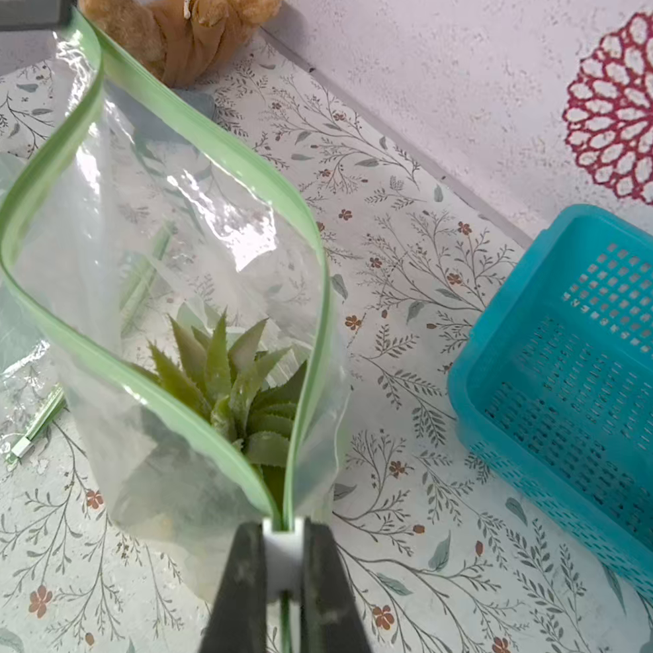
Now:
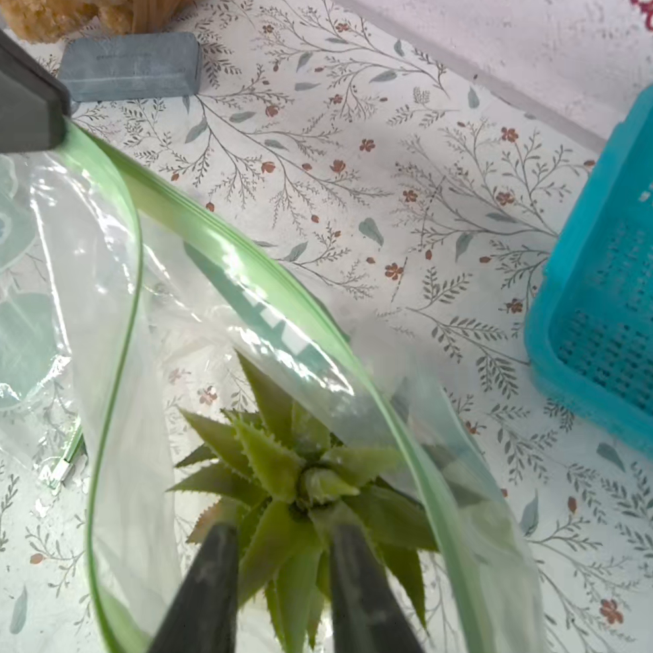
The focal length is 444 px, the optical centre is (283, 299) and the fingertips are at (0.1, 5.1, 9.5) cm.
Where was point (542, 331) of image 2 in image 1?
[462, 380]
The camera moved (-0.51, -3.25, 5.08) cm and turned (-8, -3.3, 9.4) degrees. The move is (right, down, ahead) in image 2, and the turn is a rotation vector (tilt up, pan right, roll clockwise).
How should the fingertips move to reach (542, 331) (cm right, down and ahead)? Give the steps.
Match in image 1: (462, 380)
Lens distortion: small
With the camera's turn undone = (462, 380) rotated by (8, 3.3, -9.4) degrees = (496, 286)
Parallax in x = 496 - 542 = -46 px
Pixels from centre = 496 - 283 = 213 px
Depth = (focal length · move right - pixels from centre · move ahead) / parallax = (444 · (-0.51) - 213 · 5.08) / (-46) = (-226.44 - 1082.04) / (-46) = -1308.48 / (-46) = 28.4 cm
Right of the camera ≈ 16.5 cm
Down from the camera ≈ 1.9 cm
From the fingertips = (right, down, depth) - fingertips = (16.5, 1.9, 28.4) - (0.1, 5.1, 9.5) = (16.4, -3.2, 18.9) cm
If I closed now, would that point be between the fingertips? no
